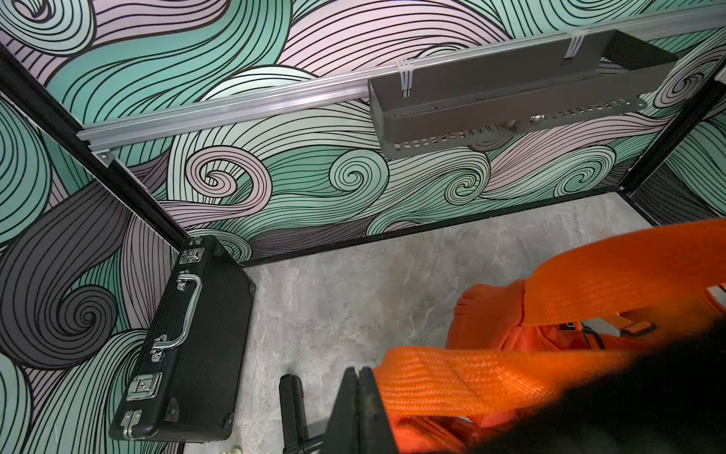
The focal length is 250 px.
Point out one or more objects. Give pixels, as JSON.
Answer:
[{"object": "orange strap", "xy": [471, 381]}]

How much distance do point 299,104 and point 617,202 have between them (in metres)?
0.843

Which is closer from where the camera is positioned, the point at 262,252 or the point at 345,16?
the point at 345,16

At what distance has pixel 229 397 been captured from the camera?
47.8 cm

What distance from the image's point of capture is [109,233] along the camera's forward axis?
46.1 centimetres

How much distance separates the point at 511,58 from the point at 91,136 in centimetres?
69.5

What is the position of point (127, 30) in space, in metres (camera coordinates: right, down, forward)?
(-0.316, -0.259, 0.348)

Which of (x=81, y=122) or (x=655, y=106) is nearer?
(x=81, y=122)

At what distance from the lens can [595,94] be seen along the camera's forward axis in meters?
0.349

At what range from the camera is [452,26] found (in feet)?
1.332

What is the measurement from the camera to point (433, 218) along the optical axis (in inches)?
29.01

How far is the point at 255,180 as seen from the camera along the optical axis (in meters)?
0.561

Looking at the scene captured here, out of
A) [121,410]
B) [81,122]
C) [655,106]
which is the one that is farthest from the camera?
[655,106]

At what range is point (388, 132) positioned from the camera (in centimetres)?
35.4

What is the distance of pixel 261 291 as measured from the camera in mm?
652

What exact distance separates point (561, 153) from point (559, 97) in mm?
370

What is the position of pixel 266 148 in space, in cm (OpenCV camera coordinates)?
(-18.5, -15.7, 51.1)

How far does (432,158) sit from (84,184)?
0.665m
